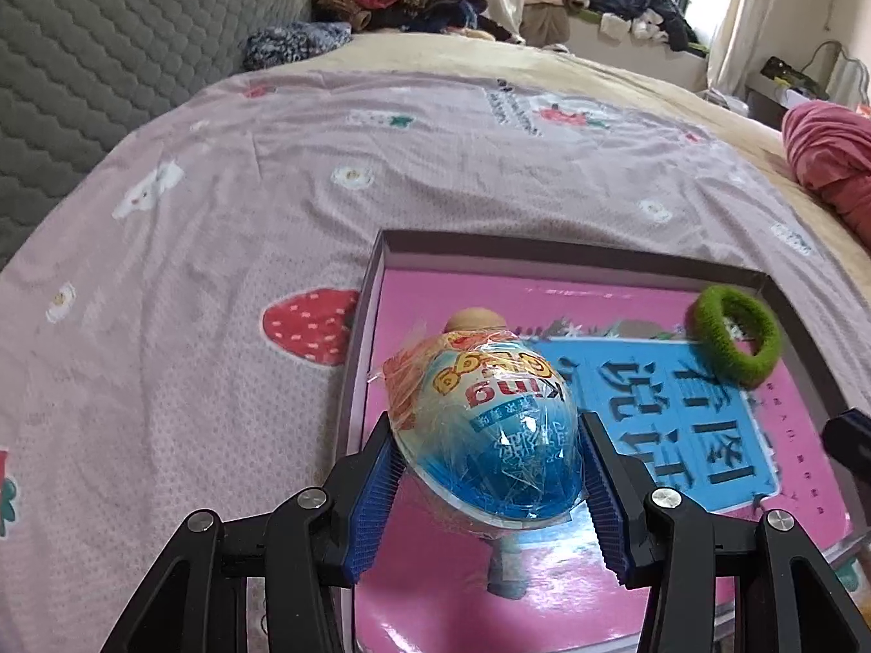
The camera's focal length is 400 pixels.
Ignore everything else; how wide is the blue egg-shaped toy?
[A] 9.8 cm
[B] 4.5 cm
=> [B]
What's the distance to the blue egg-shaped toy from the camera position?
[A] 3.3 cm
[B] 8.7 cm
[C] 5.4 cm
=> [B]
